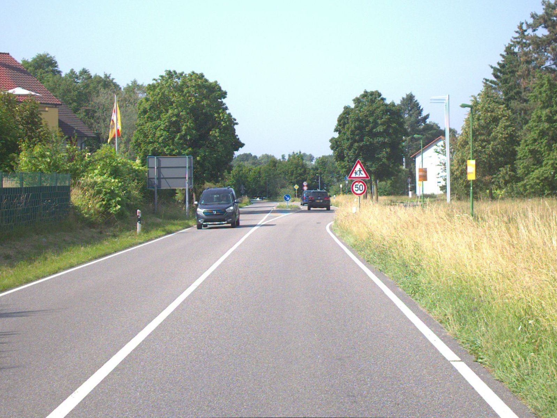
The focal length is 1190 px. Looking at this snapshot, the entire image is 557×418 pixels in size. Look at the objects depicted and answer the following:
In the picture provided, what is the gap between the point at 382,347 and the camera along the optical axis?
1189 cm

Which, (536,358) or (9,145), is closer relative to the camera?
(536,358)

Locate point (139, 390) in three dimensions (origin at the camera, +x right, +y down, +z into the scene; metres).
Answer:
(-1.07, 1.39, 9.21)

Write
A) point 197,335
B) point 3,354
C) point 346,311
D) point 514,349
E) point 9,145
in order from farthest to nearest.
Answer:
1. point 9,145
2. point 346,311
3. point 197,335
4. point 3,354
5. point 514,349

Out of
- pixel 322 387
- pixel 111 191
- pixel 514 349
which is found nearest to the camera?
pixel 322 387

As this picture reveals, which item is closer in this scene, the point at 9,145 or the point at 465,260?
the point at 465,260

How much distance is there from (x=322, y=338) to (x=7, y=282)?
9.39 m

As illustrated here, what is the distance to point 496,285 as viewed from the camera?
39.6ft

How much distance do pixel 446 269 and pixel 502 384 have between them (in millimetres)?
8031

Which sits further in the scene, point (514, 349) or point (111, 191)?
point (111, 191)

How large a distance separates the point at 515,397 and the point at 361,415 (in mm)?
1441

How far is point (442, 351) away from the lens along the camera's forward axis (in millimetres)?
11484

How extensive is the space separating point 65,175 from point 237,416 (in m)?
32.0

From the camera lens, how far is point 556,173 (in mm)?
78106

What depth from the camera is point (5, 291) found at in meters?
19.5

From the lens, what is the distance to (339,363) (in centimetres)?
1069

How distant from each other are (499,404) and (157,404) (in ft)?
8.16

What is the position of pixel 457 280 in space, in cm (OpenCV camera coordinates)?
(223, 89, 1485)

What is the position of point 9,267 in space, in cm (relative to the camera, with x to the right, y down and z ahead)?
(-565, 121, 2510)

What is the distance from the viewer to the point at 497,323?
41.3 ft

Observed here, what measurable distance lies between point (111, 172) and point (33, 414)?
45044 millimetres

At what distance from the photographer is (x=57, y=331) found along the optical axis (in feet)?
44.2

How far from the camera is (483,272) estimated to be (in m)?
14.7
